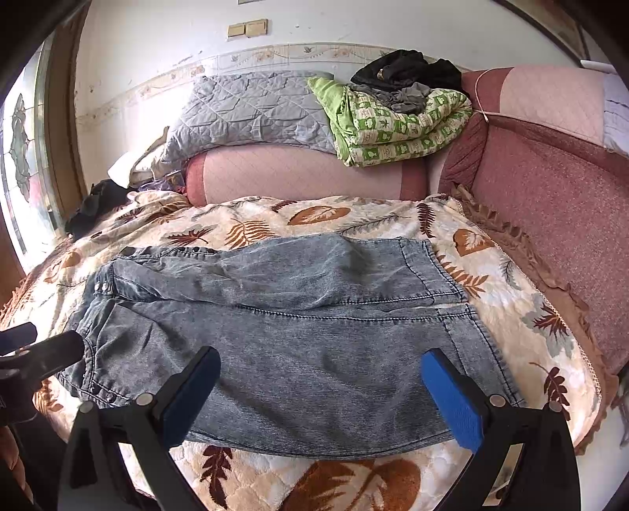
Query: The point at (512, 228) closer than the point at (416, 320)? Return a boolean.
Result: False
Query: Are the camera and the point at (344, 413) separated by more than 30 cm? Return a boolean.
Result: False
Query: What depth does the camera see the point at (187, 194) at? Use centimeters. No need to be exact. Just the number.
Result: 71
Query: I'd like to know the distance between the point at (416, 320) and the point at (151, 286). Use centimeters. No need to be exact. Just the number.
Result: 37
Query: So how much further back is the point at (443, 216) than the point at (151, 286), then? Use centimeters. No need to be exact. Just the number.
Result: 29
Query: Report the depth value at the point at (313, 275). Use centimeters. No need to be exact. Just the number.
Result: 33
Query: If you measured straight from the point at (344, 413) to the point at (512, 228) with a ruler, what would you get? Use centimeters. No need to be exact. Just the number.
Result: 59
